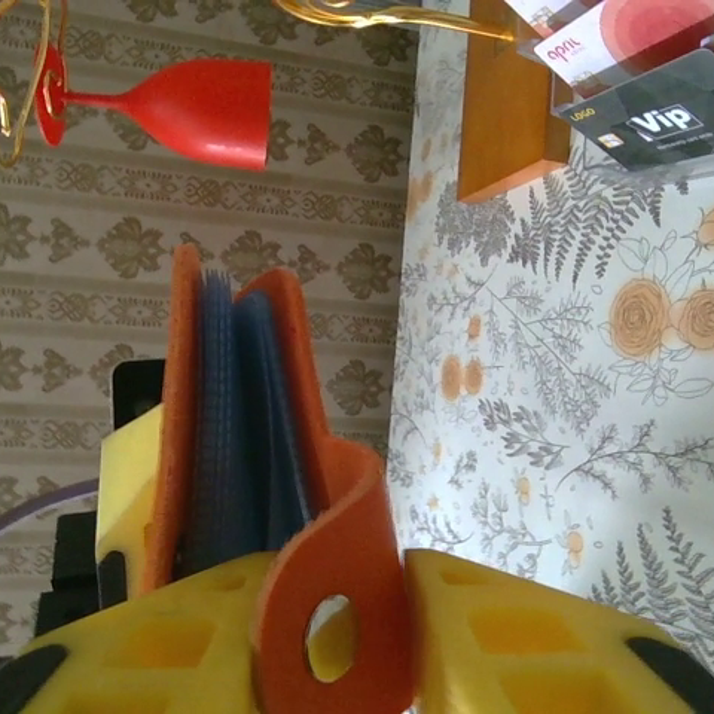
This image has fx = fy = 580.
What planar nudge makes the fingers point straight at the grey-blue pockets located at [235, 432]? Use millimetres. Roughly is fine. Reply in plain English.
Aligning the claw with the grey-blue pockets located at [235, 432] in the gripper's own frame takes 19 mm to the left and 16 mm up.
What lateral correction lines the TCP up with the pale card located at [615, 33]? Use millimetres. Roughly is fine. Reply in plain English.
The left-right offset of the pale card located at [615, 33] with respect to the end effector is 111 mm to the right.
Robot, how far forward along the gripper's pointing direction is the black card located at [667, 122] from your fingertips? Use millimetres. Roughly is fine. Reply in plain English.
Moving straight along its axis, the tool tip reaches the level of the black card located at [667, 122] after 189 mm.
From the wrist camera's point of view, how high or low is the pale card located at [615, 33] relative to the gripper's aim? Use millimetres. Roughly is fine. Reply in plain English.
The gripper's vertical error to the pale card located at [615, 33], expressed in its own frame, is 92 mm up.
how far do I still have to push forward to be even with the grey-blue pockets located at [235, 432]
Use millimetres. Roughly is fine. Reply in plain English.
The approach-axis offset between the TCP and the grey-blue pockets located at [235, 432] is 18 mm.
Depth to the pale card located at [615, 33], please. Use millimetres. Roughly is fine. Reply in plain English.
The depth of the pale card located at [615, 33] is 228 mm.
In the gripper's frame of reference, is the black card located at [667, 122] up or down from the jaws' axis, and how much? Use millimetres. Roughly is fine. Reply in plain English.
The up/down offset of the black card located at [667, 122] from the tool axis, in the gripper frame, is 59 mm up.
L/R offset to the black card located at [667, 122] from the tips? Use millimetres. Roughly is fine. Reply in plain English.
To be in line with the black card located at [667, 122], the fingertips should slide 139 mm to the right.
